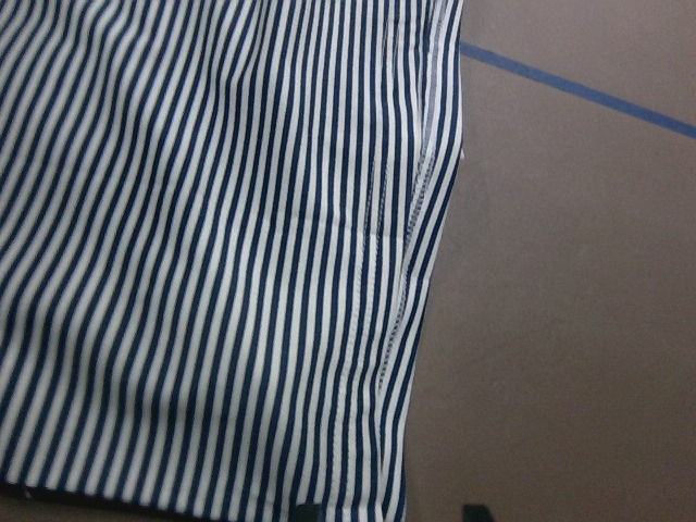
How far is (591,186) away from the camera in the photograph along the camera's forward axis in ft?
0.970

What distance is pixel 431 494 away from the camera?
215 mm

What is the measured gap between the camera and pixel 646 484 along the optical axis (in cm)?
24.1

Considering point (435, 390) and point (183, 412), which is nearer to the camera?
point (183, 412)

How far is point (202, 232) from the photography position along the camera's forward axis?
0.730 feet

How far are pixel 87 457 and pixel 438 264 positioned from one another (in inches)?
6.79

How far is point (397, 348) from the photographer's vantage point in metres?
0.231

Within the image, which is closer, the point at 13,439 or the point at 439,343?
the point at 13,439

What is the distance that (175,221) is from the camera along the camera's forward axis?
0.222 metres

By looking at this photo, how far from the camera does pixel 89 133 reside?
22.6 cm

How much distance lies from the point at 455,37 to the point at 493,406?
209 mm

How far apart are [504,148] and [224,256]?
0.560 ft

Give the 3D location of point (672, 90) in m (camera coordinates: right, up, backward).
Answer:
(0.221, 0.115, -0.342)

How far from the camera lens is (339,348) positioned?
221 millimetres

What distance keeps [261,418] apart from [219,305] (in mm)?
50

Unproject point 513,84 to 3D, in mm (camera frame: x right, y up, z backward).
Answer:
(101, 107, -308)

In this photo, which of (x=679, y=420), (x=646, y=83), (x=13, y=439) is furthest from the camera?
(x=646, y=83)

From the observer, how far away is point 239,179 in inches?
9.38

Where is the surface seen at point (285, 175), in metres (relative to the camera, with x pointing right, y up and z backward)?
(-0.031, 0.040, -0.242)

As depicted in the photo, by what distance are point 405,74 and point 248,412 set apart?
0.639 feet

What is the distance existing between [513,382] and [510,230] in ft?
0.265

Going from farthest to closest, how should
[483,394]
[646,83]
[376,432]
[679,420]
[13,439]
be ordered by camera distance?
[646,83]
[679,420]
[483,394]
[376,432]
[13,439]

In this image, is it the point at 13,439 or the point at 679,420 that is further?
the point at 679,420
